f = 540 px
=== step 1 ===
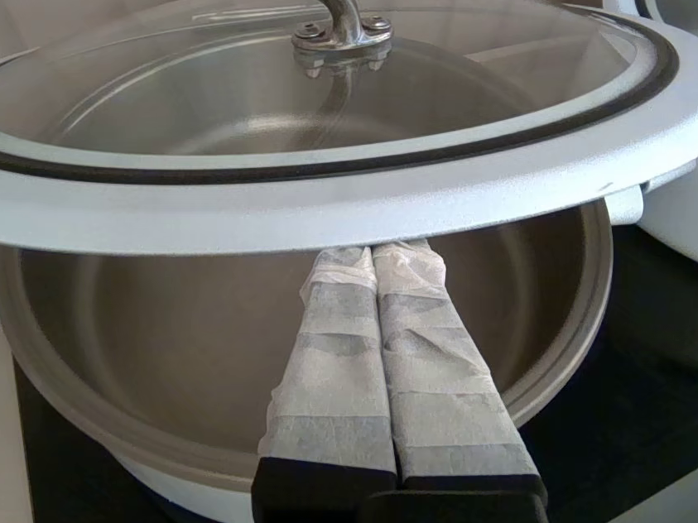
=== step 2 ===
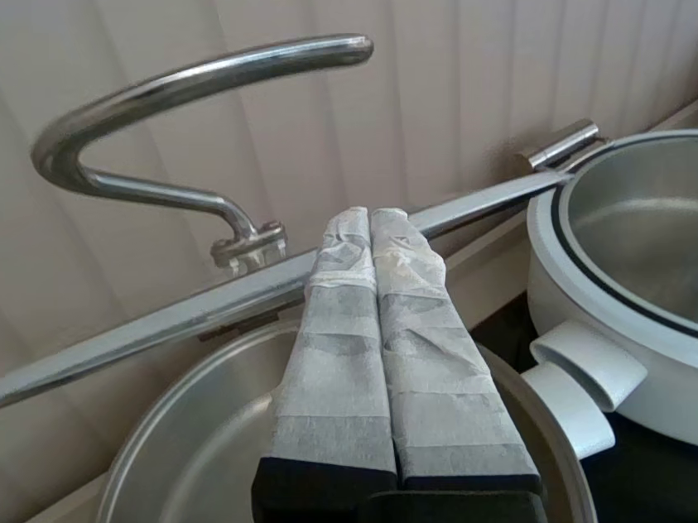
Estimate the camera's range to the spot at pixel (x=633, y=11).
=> Around 63.3 centimeters.
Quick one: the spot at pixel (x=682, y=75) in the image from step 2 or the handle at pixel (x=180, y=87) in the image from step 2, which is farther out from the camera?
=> The spot at pixel (x=682, y=75) in the image from step 2.
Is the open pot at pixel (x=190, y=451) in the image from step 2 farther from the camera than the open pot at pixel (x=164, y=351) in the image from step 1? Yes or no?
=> Yes.
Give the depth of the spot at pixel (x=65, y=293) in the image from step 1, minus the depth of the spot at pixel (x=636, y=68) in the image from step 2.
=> -40.7 centimeters.
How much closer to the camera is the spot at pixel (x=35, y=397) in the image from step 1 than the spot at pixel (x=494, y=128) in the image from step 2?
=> 26.5 centimeters.
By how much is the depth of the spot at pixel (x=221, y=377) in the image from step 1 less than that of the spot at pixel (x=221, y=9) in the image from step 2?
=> 5.9 centimeters.
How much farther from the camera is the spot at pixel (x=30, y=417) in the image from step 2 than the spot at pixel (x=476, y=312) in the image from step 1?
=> 9.6 centimeters.
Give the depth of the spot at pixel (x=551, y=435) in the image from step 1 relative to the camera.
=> Around 33.7 centimeters.
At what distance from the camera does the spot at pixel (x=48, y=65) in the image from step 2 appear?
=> Around 33.1 centimeters.
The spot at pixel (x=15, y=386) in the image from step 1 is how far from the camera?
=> Around 33.7 centimeters.
